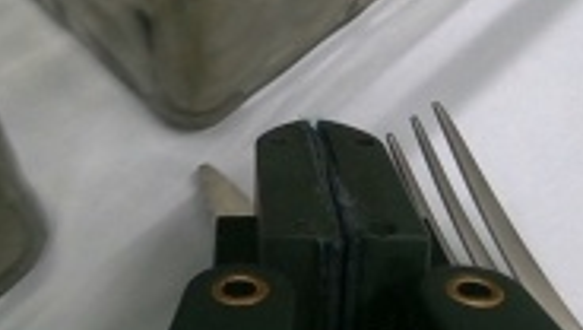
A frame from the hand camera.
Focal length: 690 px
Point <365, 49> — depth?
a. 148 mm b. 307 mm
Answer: a
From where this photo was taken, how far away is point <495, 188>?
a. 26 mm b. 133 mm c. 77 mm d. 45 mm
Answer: b
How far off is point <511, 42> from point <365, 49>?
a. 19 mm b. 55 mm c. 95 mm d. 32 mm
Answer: d
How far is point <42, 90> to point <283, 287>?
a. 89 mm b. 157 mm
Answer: a
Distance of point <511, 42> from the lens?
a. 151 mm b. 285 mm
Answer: a
